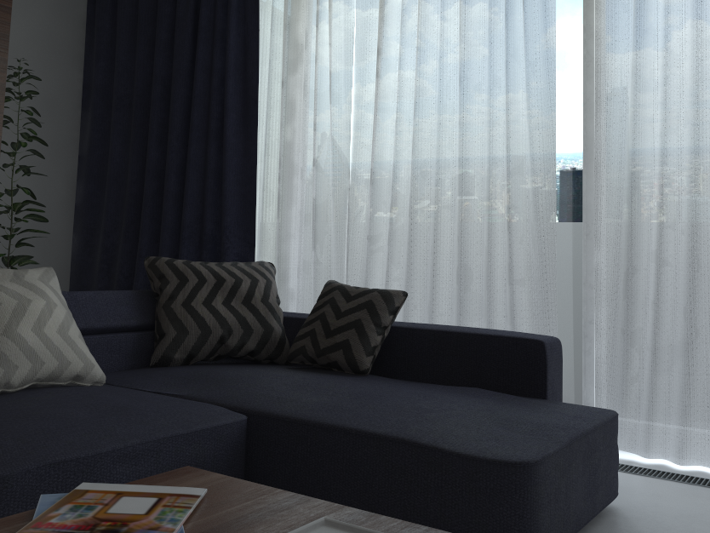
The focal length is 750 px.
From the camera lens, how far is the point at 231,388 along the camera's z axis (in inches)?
99.0

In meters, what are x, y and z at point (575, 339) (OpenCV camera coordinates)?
(0.97, 0.32, 3.38)

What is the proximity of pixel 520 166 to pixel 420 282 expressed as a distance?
2.44 feet

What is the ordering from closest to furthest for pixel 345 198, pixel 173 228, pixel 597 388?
1. pixel 597 388
2. pixel 345 198
3. pixel 173 228

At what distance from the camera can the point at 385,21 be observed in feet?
12.3

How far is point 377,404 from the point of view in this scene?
7.63 feet

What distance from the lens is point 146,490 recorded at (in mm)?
1329

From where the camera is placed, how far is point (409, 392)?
2.51 metres

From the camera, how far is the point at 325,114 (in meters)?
4.03

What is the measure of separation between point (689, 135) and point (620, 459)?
1315mm

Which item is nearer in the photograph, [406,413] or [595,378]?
[406,413]

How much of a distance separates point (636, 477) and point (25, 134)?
11.7 feet

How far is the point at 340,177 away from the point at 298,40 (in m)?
0.87

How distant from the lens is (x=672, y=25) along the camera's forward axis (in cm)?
299

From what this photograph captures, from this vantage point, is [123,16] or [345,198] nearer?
[345,198]

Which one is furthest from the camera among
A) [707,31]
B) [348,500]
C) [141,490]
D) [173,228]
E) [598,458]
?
[173,228]

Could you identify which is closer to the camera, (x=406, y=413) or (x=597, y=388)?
(x=406, y=413)

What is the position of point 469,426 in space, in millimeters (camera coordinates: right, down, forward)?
(318, 439, 2148)

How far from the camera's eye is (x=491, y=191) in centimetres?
347

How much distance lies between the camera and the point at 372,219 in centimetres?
379

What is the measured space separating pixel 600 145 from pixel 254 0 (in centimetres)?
221

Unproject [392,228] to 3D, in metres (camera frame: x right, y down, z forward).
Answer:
(0.19, -0.19, 3.77)

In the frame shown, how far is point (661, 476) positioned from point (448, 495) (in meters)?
1.29
